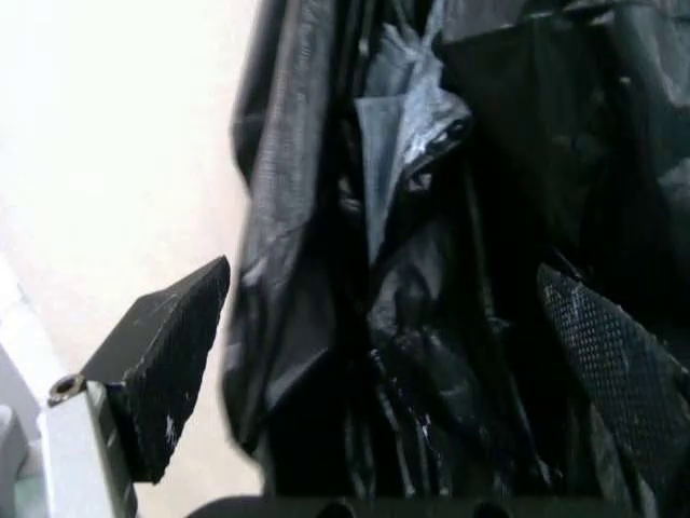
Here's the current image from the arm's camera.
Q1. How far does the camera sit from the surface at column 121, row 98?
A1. 27.8 cm.

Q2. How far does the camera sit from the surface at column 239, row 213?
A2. 27.7 cm.

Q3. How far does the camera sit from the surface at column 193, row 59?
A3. 24.4 cm.

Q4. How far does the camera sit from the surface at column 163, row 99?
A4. 26.4 cm.

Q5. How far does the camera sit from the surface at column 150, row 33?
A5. 24.8 cm.

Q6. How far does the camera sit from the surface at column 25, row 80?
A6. 30.8 cm.

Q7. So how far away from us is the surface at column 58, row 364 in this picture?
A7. 46.8 cm.

